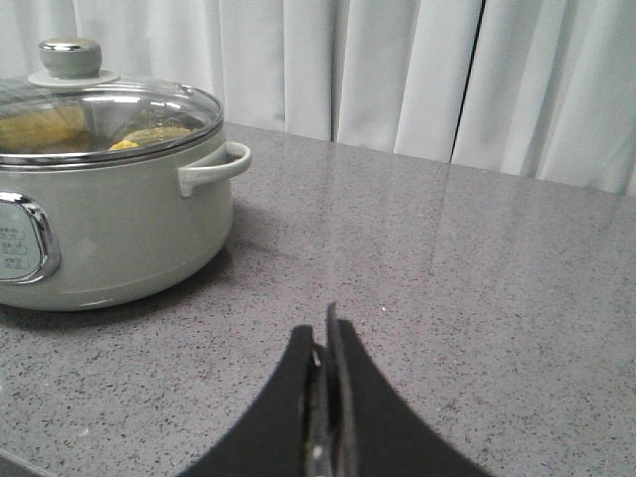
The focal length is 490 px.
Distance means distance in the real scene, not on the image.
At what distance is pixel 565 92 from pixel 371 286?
1.412 ft

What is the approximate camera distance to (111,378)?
1.144 ft

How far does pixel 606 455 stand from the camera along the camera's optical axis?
315 mm

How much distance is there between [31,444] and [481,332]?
13.23 inches

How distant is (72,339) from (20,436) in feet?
0.288

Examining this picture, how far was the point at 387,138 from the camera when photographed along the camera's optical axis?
804mm

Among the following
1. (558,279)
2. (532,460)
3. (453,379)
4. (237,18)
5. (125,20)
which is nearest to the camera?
(532,460)

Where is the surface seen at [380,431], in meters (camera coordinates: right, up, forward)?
(0.009, -0.030, 0.071)

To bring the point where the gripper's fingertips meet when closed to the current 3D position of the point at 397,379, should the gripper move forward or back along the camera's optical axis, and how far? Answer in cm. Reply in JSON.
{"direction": "forward", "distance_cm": 24.6}

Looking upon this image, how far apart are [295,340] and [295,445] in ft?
0.121

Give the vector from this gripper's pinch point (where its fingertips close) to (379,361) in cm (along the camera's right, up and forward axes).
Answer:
(4.6, -7.1, 26.2)

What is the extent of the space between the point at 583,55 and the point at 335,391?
69.5cm

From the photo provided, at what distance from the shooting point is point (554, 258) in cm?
53.1

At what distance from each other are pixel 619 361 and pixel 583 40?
437 mm

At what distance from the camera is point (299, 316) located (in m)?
0.420

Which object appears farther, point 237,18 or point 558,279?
point 237,18

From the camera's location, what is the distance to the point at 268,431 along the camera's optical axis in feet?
0.236

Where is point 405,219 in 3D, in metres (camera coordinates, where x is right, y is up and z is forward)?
(0.110, 0.010, 0.594)

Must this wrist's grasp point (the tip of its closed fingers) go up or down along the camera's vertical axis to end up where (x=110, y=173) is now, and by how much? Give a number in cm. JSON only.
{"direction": "up", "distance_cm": 6.9}

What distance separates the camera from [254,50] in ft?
2.644

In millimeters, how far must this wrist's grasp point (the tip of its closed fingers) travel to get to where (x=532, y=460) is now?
260

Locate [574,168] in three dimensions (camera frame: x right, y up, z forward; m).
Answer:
(0.372, 0.084, 0.707)

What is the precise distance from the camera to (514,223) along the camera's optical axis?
600mm

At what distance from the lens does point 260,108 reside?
2.803ft

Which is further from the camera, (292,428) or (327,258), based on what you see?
(327,258)

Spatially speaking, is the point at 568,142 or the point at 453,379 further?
the point at 568,142

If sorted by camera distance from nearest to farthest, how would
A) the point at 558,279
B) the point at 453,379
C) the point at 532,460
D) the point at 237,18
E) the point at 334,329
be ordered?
1. the point at 334,329
2. the point at 532,460
3. the point at 453,379
4. the point at 558,279
5. the point at 237,18
